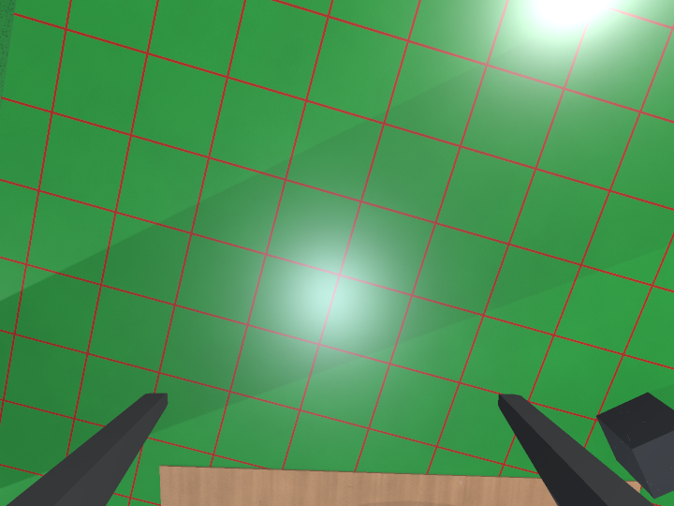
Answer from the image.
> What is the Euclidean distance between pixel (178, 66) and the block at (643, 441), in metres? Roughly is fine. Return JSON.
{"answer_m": 0.27}
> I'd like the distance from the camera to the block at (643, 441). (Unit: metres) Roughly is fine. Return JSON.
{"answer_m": 0.20}
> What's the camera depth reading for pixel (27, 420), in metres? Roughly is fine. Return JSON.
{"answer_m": 0.23}
